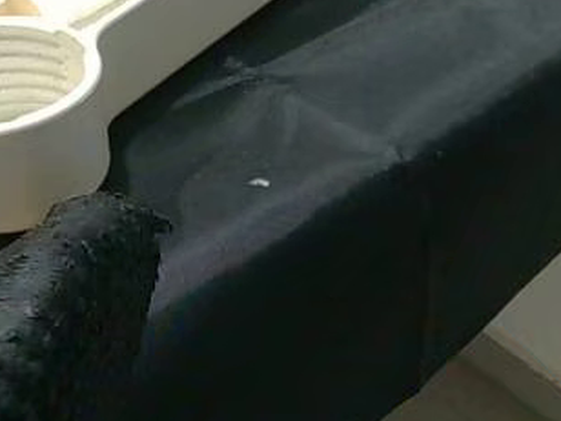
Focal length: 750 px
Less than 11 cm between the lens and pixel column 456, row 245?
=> no
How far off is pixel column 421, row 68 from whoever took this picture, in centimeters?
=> 29.3
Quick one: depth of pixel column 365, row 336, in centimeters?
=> 25.6
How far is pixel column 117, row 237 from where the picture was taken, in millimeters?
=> 89
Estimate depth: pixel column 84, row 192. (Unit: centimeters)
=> 23.2
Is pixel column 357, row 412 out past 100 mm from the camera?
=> yes
